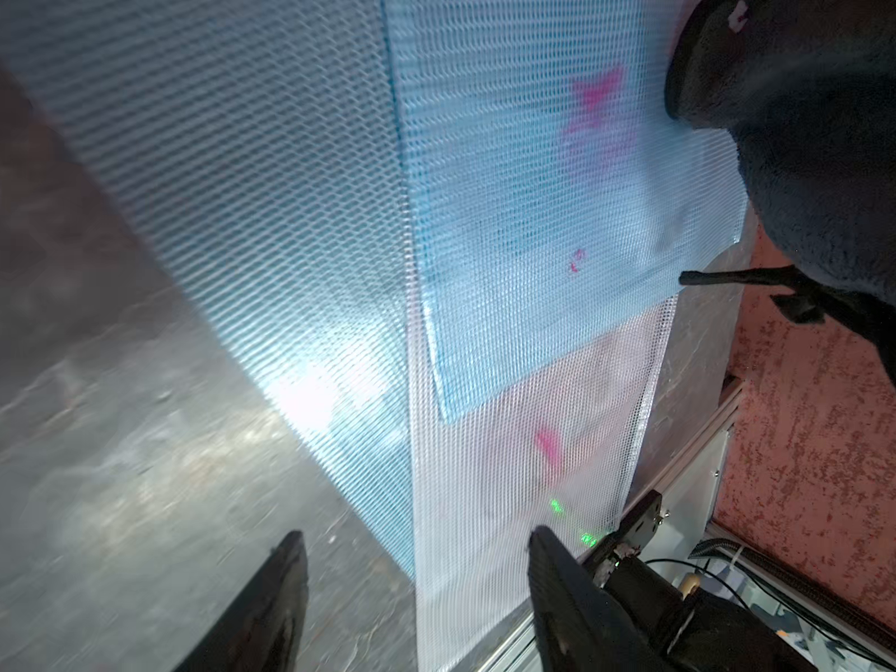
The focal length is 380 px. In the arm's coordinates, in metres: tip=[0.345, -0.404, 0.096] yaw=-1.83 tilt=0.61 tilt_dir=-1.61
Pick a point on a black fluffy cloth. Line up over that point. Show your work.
Black fluffy cloth: pixel (827, 82)
Going straight down, the gripper lands at: (313, 407)
Error right in the image ≈ 0.220 m
Error up in the image ≈ 0.122 m
Image right, in the arm's axes = (cos(yaw), sin(yaw)) = (cos(-1.83), sin(-1.83)) = (-0.256, -0.967)
Image up, in the arm's axes = (-sin(yaw), cos(yaw)) = (0.967, -0.256)
Move = error right · image right + error up · image up = 0.220 · (-0.256, -0.967) + 0.122 · (0.967, -0.256) = (0.062, -0.244) m
Target = tip + move = (0.345, -0.404) + (0.062, -0.244) = (0.407, -0.648) m
Distance to move = √(0.062² + (-0.244)²) = 0.252 m
Already lined up (within 0.02 m)? 0.252 ≥ 0.02, so no
